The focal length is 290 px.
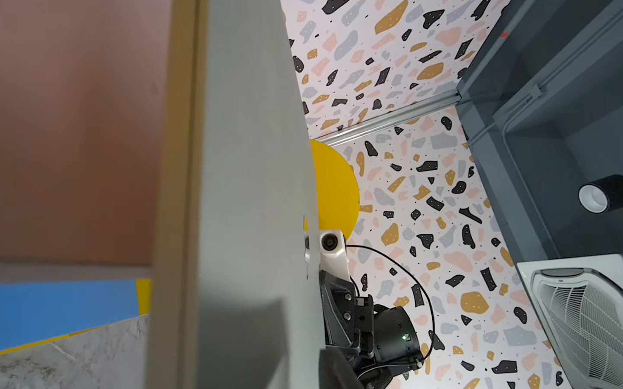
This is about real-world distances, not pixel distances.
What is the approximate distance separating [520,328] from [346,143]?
1.962ft

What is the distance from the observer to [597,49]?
1903 mm

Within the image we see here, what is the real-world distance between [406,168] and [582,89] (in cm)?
213.7

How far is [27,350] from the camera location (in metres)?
0.369

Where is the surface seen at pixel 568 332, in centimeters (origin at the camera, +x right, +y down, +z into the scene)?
(162.5, 83.1, 208.0)

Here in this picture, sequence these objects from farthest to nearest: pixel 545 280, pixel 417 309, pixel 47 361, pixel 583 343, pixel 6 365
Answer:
pixel 545 280, pixel 583 343, pixel 417 309, pixel 47 361, pixel 6 365

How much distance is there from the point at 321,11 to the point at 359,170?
17.67 inches

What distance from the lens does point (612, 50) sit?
1858 mm

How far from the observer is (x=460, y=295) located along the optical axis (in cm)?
78.5

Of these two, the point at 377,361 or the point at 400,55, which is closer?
the point at 377,361

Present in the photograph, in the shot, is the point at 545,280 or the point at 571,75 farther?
the point at 545,280

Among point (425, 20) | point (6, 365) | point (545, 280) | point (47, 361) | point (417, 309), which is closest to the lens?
point (6, 365)

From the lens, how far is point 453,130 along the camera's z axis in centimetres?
84.2

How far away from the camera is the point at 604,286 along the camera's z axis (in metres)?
1.779

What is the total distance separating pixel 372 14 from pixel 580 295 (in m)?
2.215

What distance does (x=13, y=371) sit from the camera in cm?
34.5

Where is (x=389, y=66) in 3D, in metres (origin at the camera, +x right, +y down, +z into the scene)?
(0.158, -0.251, 0.642)

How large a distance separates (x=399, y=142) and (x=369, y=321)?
23.97 inches

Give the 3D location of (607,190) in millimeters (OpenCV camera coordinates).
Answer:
(1396, -16, 1588)

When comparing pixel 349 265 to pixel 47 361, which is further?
pixel 349 265

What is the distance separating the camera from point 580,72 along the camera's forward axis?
6.565ft

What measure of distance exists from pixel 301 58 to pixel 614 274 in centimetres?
207.8

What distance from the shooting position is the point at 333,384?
0.076m
